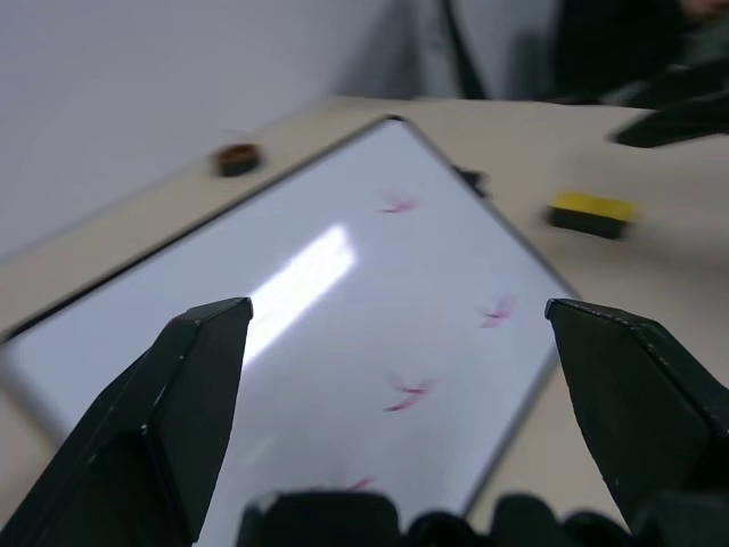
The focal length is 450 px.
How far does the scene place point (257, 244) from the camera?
0.788 ft

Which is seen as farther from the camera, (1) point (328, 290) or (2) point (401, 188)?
(2) point (401, 188)

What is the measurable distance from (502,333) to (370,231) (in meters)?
0.103

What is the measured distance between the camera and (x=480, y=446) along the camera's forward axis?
238mm

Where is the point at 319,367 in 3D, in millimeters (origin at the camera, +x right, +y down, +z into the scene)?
(-22, 45, 221)

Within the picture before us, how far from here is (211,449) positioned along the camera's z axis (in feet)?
0.252

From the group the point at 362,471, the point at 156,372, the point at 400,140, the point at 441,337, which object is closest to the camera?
the point at 156,372

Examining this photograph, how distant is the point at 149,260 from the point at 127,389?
169mm

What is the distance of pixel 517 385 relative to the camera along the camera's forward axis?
0.871 ft

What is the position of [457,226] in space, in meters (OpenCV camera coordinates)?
(0.062, -0.033, 0.304)

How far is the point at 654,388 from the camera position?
6.8 centimetres

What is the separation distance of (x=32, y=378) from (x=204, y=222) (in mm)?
105

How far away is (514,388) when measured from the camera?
26.4 centimetres

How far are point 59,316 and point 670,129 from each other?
393 mm

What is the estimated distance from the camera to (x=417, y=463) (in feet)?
0.724

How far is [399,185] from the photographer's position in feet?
0.993

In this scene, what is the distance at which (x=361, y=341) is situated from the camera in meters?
0.237

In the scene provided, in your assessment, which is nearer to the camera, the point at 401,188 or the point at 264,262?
the point at 264,262

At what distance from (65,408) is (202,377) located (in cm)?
13.7

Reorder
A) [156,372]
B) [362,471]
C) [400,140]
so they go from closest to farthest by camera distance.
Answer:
[156,372] < [362,471] < [400,140]

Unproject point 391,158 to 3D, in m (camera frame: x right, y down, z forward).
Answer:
(0.018, -0.081, 0.312)

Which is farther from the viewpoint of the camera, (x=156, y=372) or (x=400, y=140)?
(x=400, y=140)
